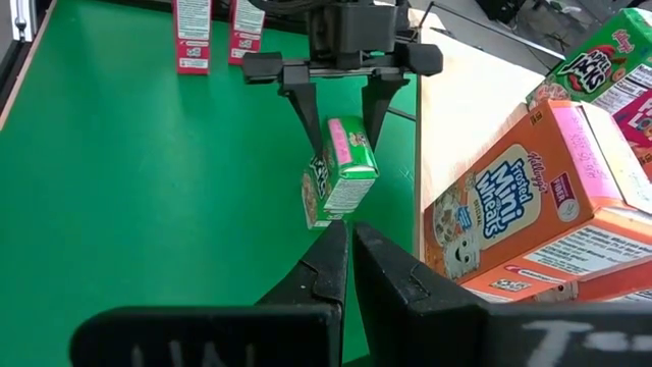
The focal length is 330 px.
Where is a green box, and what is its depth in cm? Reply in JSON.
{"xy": [340, 173], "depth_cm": 29.7}
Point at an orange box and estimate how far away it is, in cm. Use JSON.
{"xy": [537, 222], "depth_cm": 15.0}
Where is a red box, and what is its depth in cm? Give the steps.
Position in the image: (186, 40)
Edges: (175, 37), (209, 37)
Span in the image = 209 - 175 = 34 px
True span: about 4.1 cm
Depth = focal length * true span / span in the image = 330 * 4.1 / 34 = 39.8 cm
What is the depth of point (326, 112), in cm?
50.8
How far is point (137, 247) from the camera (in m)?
0.322
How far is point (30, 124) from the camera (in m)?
0.359
